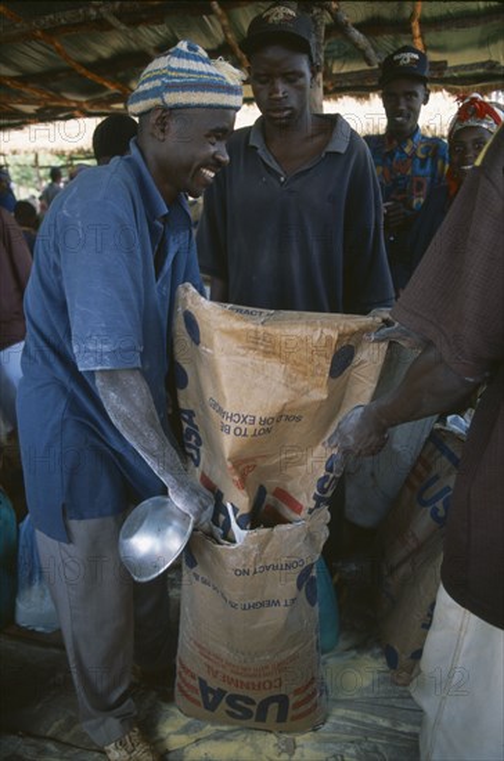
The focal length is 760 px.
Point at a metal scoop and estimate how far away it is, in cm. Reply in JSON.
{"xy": [154, 537], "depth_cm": 168.6}
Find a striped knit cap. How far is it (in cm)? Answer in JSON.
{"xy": [187, 82], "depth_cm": 166.7}
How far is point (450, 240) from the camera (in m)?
1.352
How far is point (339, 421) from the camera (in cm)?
180.6
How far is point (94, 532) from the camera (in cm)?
186.3
